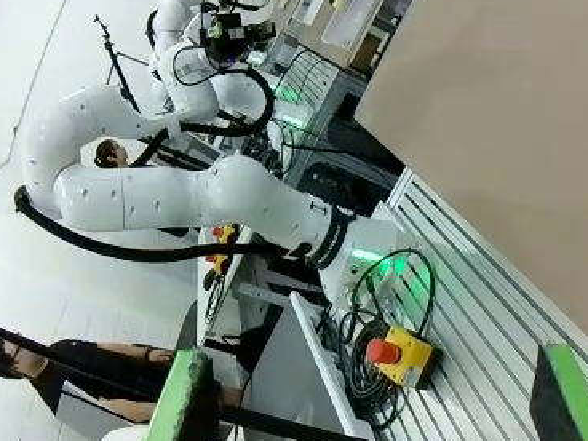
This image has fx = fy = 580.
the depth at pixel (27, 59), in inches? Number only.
170.7
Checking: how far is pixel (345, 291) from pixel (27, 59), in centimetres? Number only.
423.5
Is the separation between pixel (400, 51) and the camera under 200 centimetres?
yes
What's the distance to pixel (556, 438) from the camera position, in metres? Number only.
0.112
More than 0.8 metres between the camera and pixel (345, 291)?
yes
